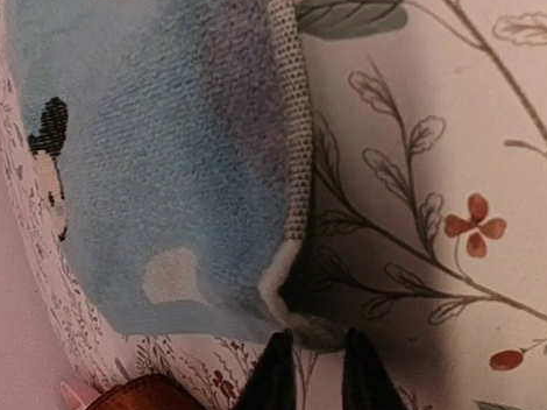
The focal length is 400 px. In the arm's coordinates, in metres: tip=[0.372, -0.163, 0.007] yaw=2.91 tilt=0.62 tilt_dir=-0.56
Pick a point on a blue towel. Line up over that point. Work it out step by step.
Blue towel: at (160, 70)
Going straight down, the gripper lands at: (332, 335)
Error right in the picture ~ -0.052 m
Error up in the picture ~ 0.069 m
Picture right, in the arm's axes = (cos(yaw), sin(yaw)) = (cos(2.91), sin(2.91)) = (-0.973, 0.230)
Picture up, in the arm's axes = (-sin(yaw), cos(yaw)) = (-0.230, -0.973)
Move = error right * picture right + error up * picture up = -0.052 * (-0.973, 0.230) + 0.069 * (-0.230, -0.973) = (0.035, -0.079) m
Target = tip + move = (0.372, -0.163) + (0.035, -0.079) = (0.407, -0.242) m
Length of the move = sqrt(0.035**2 + (-0.079)**2) = 0.086 m
Already lined up (within 0.02 m)? 0.086 >= 0.02, so no
